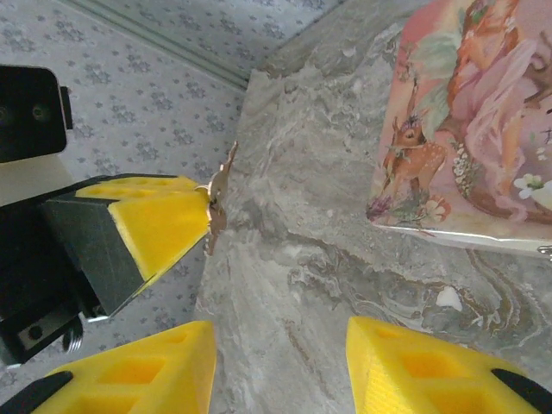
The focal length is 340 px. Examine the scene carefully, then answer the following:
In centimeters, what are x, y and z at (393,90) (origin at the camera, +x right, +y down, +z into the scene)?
(9.2, -9.2, 26.4)

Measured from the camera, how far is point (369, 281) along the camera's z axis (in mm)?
344

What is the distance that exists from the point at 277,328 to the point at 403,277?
20.3 centimetres

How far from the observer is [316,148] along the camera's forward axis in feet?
1.576

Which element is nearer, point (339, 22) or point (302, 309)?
point (302, 309)

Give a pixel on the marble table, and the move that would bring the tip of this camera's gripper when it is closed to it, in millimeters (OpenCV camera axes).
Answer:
[293, 259], offset (21, 35, 366)

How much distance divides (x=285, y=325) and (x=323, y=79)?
36.1 cm

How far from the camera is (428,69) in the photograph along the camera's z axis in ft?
0.789

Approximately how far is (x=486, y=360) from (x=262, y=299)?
0.447 m

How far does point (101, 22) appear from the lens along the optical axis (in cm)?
67.0

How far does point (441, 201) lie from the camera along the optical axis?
20.8 centimetres

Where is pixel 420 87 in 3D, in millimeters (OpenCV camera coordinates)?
(104, -87, 242)

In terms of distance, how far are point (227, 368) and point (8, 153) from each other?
47.1 centimetres

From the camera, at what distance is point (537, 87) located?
0.179m

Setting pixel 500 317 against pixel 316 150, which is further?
pixel 316 150

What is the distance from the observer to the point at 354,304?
1.158 feet

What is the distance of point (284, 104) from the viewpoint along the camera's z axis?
0.595 meters

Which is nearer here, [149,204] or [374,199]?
[149,204]
